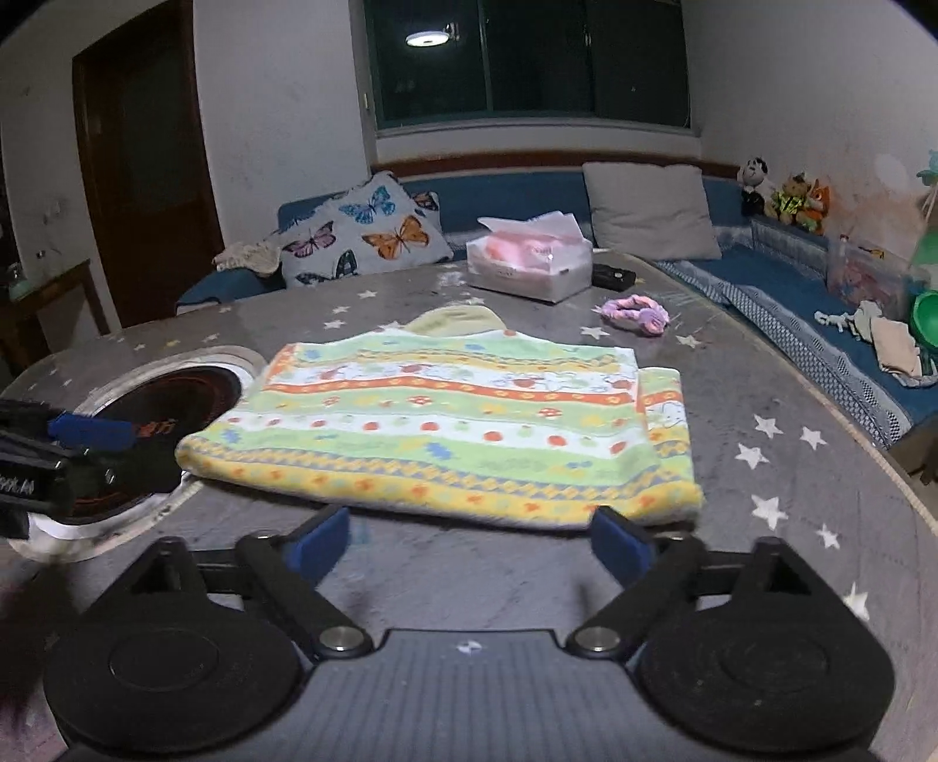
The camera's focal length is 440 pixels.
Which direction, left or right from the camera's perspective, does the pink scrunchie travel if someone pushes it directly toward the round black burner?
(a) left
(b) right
a
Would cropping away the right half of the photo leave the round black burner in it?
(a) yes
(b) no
a
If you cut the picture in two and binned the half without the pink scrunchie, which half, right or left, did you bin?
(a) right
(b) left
b
